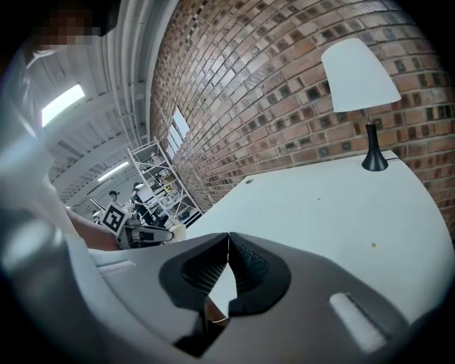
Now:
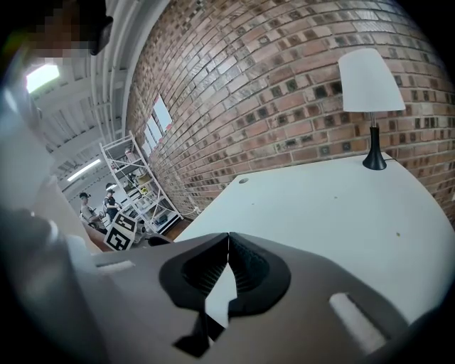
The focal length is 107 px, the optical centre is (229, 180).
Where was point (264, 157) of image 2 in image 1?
[268, 159]
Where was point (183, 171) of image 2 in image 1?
[202, 172]
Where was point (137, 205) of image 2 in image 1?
[163, 202]
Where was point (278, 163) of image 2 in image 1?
[280, 165]
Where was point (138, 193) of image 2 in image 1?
[164, 191]
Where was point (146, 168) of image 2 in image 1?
[170, 169]
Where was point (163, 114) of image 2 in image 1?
[182, 123]
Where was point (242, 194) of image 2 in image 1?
[246, 195]
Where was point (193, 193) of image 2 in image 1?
[211, 192]
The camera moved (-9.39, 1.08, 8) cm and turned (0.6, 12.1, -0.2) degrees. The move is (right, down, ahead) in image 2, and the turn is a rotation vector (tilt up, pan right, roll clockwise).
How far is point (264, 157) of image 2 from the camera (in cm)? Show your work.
In image 1: (268, 159)
Lens distortion: small
With the camera's turn undone = (268, 159) rotated by (-0.6, -12.1, 0.2) degrees = (244, 161)
Shift in x = 244 − 264 = -20 px
Pixels from centre = 244 − 229 = 15 px
Depth = (focal length × move right − pixels from centre × move ahead) / shift = (107 × (-9.39) − 15 × 8) / (-20) = (-1004.73 − 120) / (-20) = -1124.73 / (-20) = 56.2 cm
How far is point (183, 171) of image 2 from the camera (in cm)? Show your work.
In image 1: (202, 172)
Lens distortion: small
With the camera's turn undone = (202, 172) rotated by (-0.6, -12.1, 0.2) degrees = (176, 172)
Shift in x = 176 − 183 = -7 px, too small to triangulate
Depth by eye ≈ 110.2 cm
